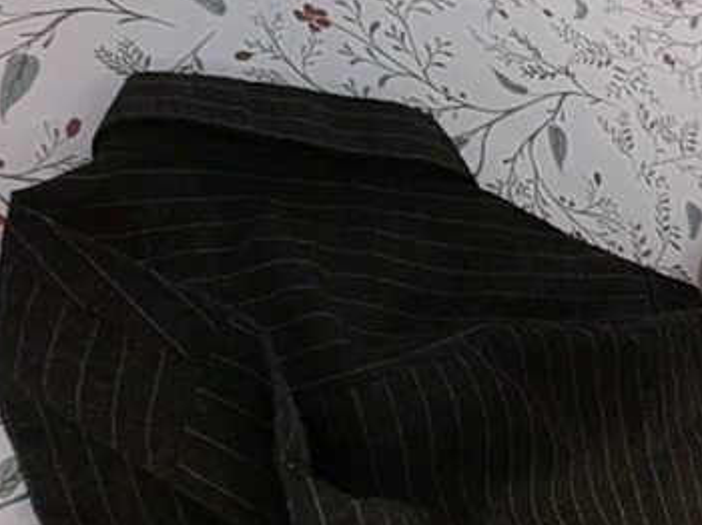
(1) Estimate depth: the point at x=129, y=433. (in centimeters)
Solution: around 19.4 cm
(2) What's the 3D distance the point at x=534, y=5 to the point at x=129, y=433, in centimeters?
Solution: around 36.2 cm
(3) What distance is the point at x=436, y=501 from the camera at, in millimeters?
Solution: around 246 mm
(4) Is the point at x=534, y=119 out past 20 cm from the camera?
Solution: yes
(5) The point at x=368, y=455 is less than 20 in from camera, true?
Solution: yes
